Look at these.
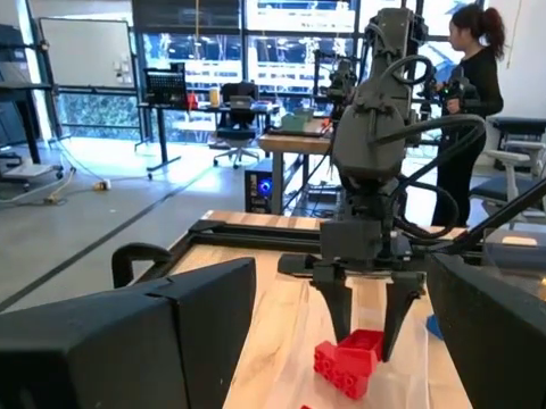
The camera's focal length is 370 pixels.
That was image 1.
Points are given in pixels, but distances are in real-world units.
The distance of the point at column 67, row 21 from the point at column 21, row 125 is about 5 feet.
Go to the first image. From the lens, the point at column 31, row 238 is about 9 feet away.
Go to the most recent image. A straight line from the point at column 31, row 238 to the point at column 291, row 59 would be 10 feet long.
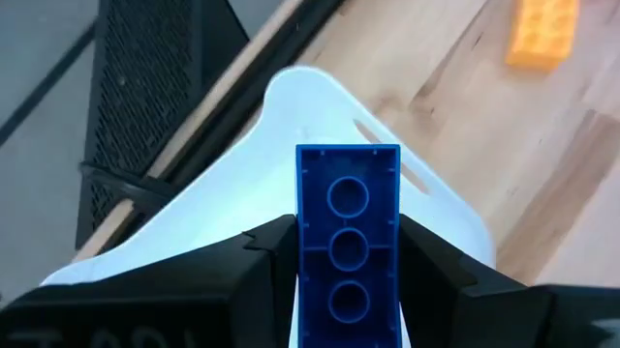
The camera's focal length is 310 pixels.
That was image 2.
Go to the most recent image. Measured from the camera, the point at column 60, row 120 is 4 feet away.
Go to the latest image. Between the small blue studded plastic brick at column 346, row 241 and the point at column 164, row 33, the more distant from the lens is the point at column 164, row 33.
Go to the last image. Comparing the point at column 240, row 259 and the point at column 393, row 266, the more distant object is the point at column 393, row 266.
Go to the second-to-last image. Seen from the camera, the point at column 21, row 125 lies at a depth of 13 feet.
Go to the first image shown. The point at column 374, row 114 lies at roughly 1 foot from the camera.
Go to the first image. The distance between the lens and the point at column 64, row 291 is 7 feet.
